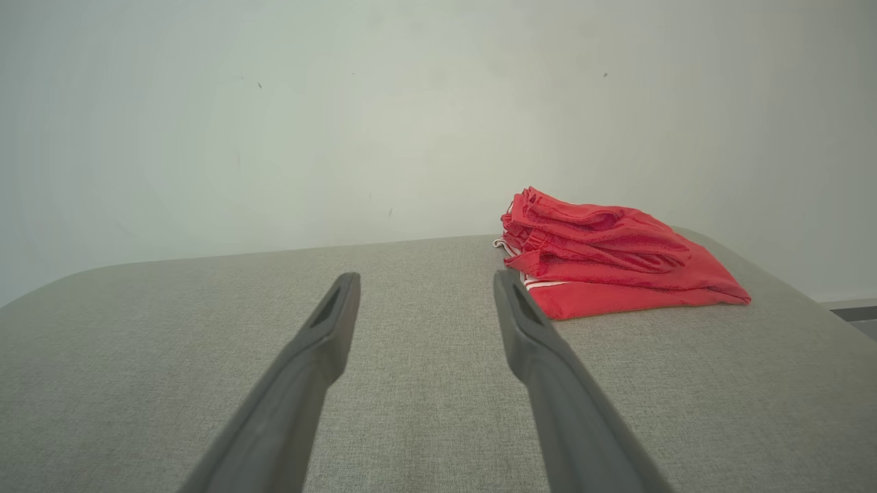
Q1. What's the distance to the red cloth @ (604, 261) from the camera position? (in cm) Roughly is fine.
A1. Approx. 32 cm.

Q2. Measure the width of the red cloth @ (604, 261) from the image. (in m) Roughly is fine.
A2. Approx. 0.10 m.

